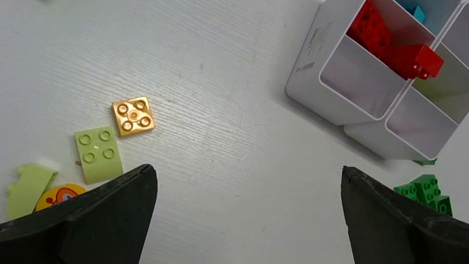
Question: If the image were rotated 180 degrees, which side of the red lego at (368, 30) would the lime brick at (97, 143) be on, left or right?
(A) right (B) left
Answer: (A) right

Question: If a push sent the red lego at (368, 30) sliding toward the lime brick at (97, 143), which direction would it head from the camera's viewpoint, left or right?
(A) right (B) left
Answer: (B) left

